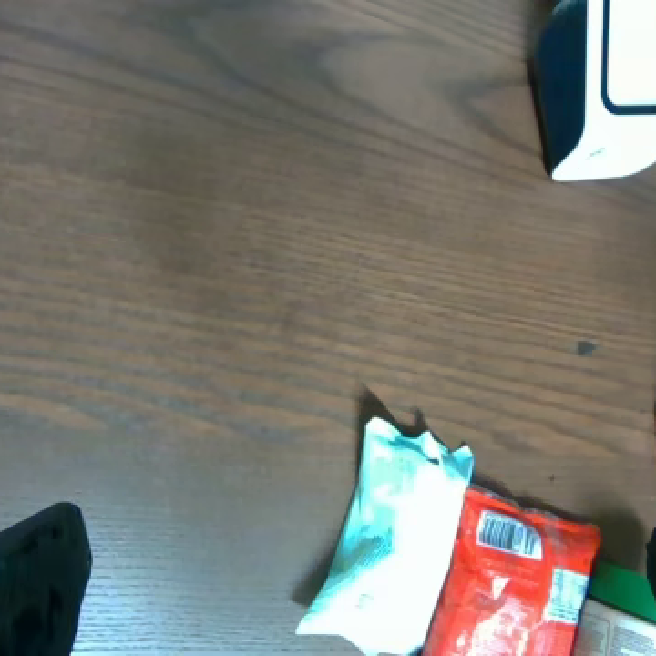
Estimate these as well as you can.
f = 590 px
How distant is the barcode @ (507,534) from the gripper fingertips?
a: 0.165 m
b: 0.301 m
b: 0.301 m
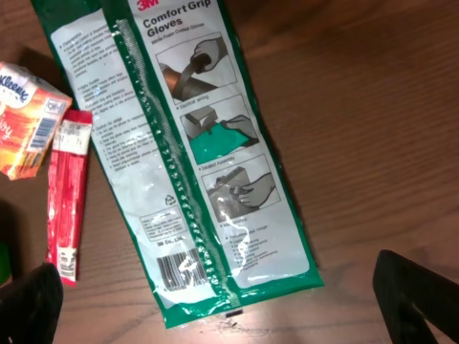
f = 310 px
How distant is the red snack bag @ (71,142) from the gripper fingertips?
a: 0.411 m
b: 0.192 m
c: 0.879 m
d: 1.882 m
b: 0.192 m
